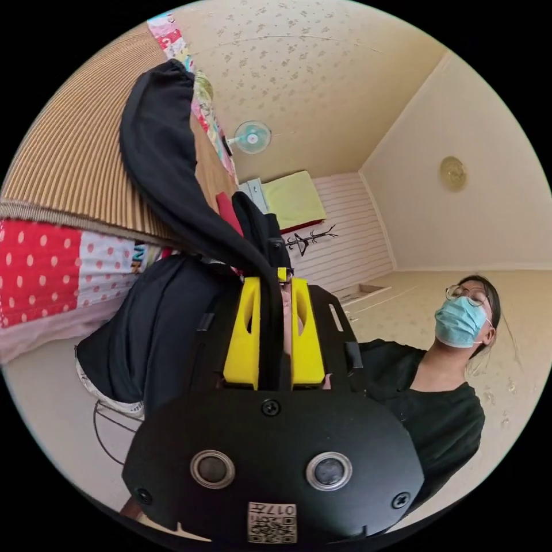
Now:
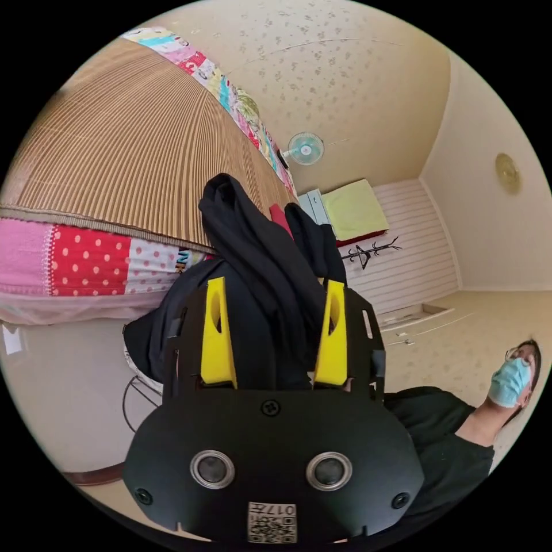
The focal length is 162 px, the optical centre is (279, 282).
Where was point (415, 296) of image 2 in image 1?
[351, 278]
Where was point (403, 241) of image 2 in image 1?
[339, 229]
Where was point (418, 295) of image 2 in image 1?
[355, 277]
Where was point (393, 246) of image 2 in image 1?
[330, 234]
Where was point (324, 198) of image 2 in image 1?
[264, 187]
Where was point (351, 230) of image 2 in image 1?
[289, 219]
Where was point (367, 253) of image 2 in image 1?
[305, 240]
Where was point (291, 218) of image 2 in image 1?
[239, 207]
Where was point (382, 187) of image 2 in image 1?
[322, 179]
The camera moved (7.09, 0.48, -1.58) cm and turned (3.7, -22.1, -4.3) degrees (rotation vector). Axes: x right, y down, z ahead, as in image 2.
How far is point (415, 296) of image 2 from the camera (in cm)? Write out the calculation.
Same point in image 1: (351, 278)
Lens distortion: too large to triangulate
Depth ≈ 248.1 cm
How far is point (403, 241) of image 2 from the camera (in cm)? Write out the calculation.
Same point in image 1: (339, 229)
Lens distortion: too large to triangulate
Depth ≈ 254.4 cm
